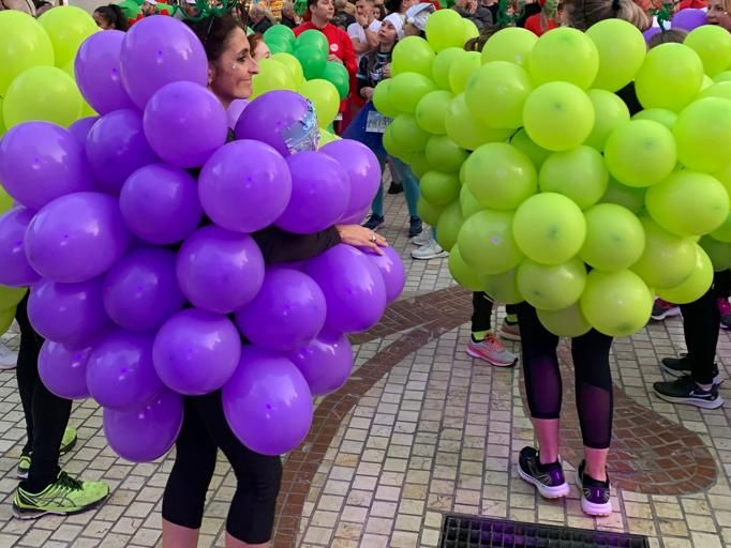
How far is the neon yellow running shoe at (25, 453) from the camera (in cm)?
349.2
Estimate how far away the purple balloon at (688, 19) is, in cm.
412.9
